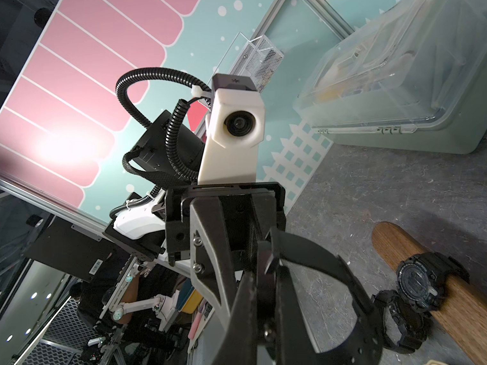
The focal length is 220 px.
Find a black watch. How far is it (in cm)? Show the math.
Pixel: (423, 272)
Edge pixels: (404, 299), (451, 257)
Apparent span = sqrt((451 - 404)^2 + (299 - 257)^2) = 63 px
Real span ≈ 7.4 cm
Distance from the camera = focal length * real span / apparent span = 220 * 7.4 / 63 = 25.8 cm
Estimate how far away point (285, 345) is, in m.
0.062
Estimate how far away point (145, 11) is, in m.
0.660
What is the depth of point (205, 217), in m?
0.150
